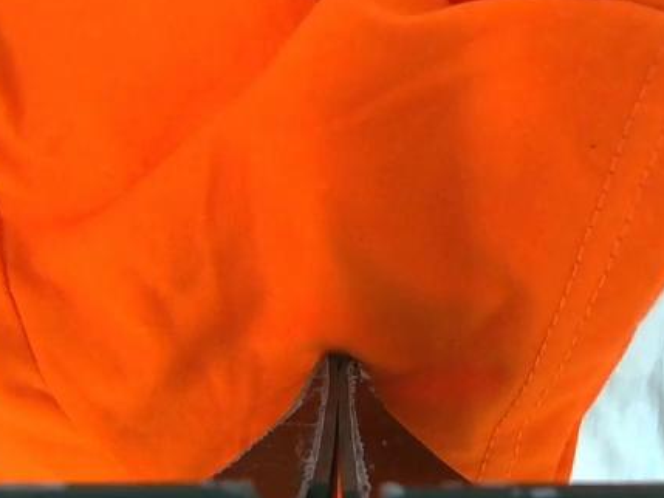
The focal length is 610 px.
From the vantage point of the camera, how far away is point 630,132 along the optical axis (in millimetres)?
125

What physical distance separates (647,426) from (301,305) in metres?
0.093

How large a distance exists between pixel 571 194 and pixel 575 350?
0.113ft

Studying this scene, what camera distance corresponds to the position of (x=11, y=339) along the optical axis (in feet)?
0.487

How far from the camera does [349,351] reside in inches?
5.43

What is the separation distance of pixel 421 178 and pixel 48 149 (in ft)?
0.284

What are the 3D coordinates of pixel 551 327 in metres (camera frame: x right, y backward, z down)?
(0.048, -0.130, 0.017)

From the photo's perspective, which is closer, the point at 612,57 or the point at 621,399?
the point at 612,57

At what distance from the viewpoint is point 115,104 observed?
0.464 ft

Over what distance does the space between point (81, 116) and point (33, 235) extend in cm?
3.1

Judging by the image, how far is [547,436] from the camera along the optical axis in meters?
0.137

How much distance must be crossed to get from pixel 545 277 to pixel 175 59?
0.312 ft

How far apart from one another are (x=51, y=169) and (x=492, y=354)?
111 mm

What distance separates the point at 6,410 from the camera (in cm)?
14.8

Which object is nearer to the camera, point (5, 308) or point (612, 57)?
point (612, 57)

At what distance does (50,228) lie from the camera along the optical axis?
14.6cm

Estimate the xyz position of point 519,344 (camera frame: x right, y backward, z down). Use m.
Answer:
(0.041, -0.132, 0.021)

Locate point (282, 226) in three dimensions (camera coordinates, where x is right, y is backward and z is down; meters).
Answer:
(-0.011, -0.136, -0.005)

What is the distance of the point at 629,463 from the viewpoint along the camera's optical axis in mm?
150

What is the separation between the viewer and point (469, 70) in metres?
0.128
